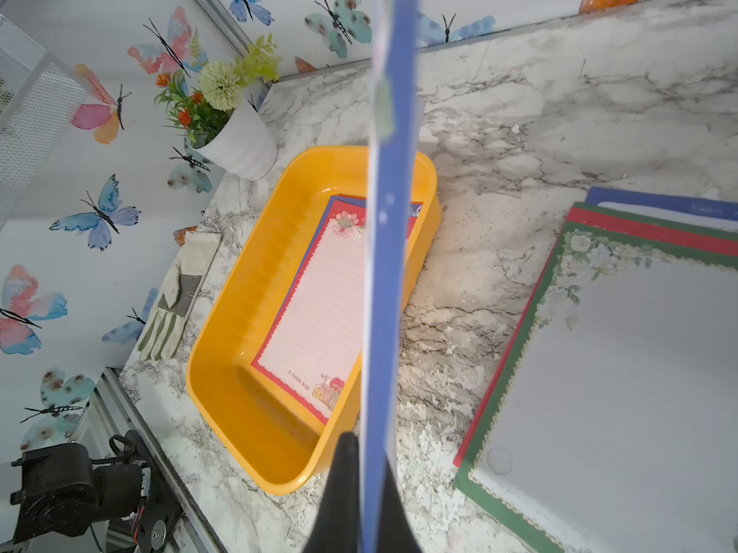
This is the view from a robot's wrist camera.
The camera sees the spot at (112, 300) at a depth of 623 mm.
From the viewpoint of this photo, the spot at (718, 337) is 235 mm away.
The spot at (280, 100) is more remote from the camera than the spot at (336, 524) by 621 mm.
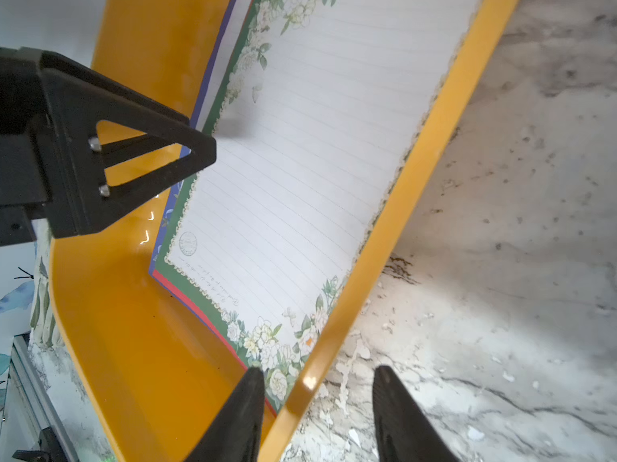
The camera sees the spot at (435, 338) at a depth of 140 mm.
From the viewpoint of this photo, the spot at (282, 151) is 174 mm away.
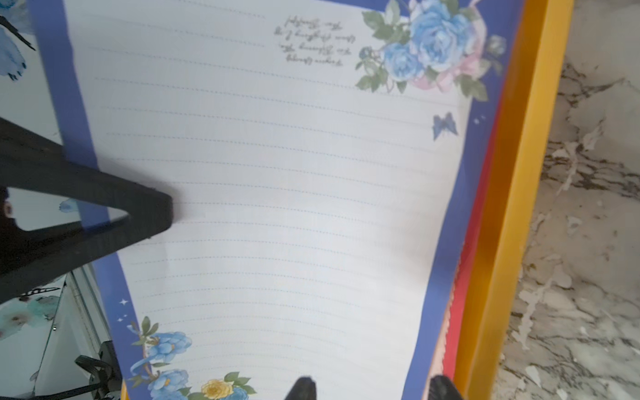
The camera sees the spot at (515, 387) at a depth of 143 mm.
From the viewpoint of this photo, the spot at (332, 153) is 124 mm away.
